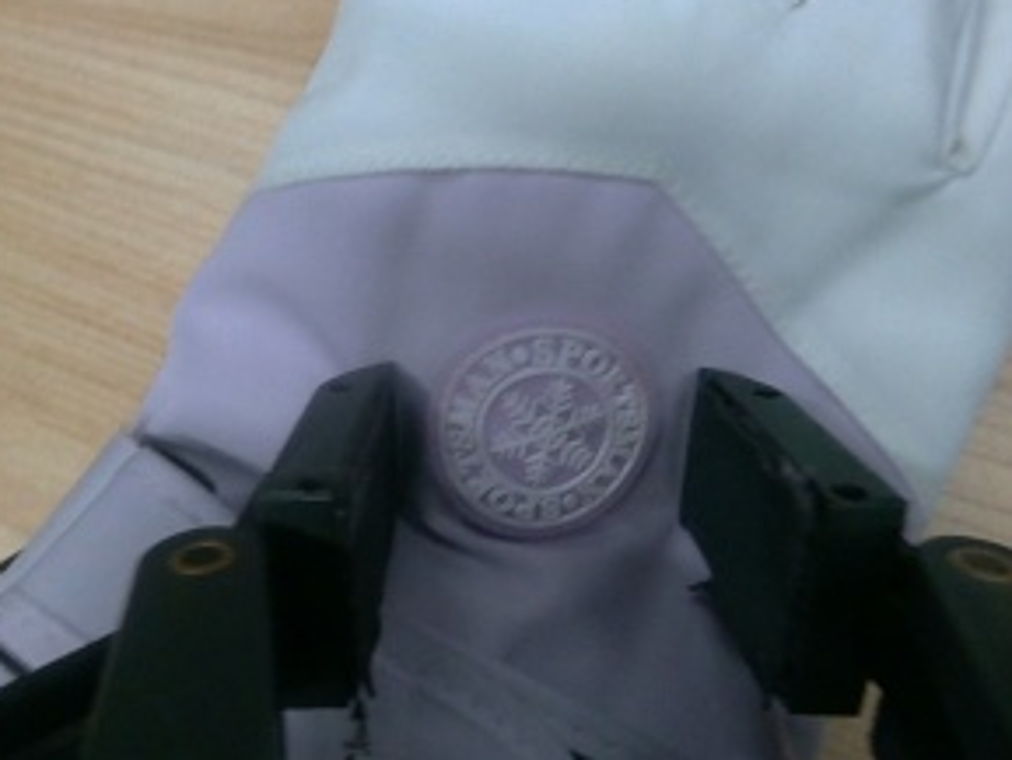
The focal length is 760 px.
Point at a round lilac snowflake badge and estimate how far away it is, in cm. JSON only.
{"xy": [544, 397], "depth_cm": 9.0}
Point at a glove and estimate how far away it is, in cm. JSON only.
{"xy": [838, 117], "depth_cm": 9.5}
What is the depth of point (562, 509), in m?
0.09
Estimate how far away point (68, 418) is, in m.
0.13
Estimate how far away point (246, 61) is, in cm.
14.4
